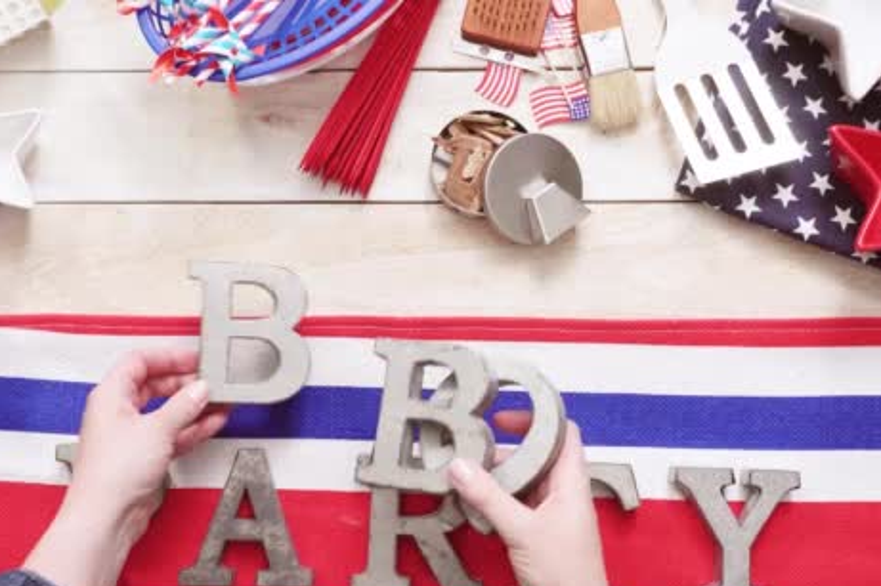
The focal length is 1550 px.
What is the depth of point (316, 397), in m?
1.196
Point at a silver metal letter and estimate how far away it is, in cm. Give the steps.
Position in the image: (530, 445)
Edge pixels: (461, 501), (555, 388)
Size in pixels = sqrt((555 - 461)**2 + (501 - 388)**2) = 147 px
Physical size ~ 10.2 cm
Distance from the camera = focal length * physical size / size in pixels = 1550 * 10.2 / 147 = 107.6 cm
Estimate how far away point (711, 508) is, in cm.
116.1
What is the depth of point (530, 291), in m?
1.202
